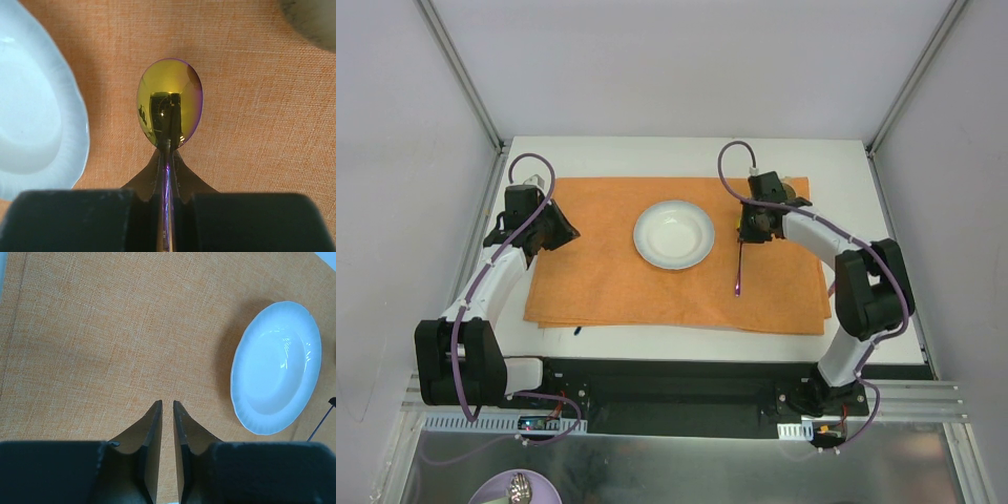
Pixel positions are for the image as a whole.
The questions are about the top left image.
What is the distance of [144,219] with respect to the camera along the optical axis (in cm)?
4.5

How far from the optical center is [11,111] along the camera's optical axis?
21.2 centimetres

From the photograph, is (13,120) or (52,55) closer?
(52,55)

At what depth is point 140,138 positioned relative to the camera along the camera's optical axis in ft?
0.65

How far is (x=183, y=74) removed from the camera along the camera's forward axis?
0.408 feet

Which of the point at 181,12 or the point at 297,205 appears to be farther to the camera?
the point at 181,12

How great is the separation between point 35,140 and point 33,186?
0.05 metres

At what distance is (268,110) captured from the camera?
164 millimetres

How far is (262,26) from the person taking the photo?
145mm

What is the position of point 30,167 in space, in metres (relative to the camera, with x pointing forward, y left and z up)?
(0.212, 0.144, -0.041)

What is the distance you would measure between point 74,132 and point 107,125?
35mm

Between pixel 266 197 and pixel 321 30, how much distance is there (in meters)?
0.10

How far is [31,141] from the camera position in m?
0.22

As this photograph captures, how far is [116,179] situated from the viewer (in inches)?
8.74

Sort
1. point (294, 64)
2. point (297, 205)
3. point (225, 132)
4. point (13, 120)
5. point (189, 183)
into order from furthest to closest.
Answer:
point (13, 120)
point (225, 132)
point (294, 64)
point (189, 183)
point (297, 205)

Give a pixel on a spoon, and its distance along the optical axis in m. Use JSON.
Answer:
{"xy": [169, 99], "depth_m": 0.124}

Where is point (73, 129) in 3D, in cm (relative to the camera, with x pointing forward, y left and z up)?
(17.3, 8.1, -0.1)

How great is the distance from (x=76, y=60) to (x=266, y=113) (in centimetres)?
17.2
